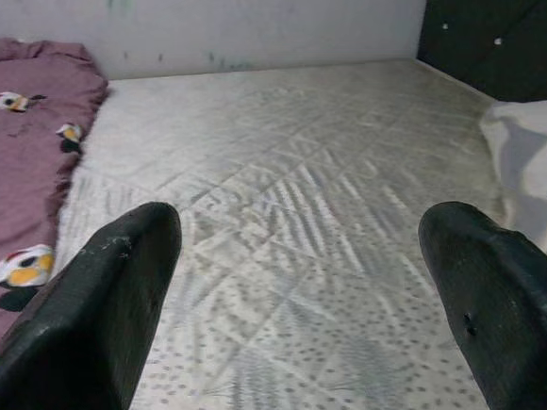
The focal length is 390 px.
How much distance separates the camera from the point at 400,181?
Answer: Somewhere near 81.1cm.
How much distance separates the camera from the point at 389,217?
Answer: Somewhere near 71.0cm.
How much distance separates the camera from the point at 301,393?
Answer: Somewhere near 44.4cm.
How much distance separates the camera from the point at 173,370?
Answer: Somewhere near 46.9cm.
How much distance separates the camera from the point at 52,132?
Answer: Somewhere near 93.6cm.
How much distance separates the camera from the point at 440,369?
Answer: Somewhere near 46.4cm.
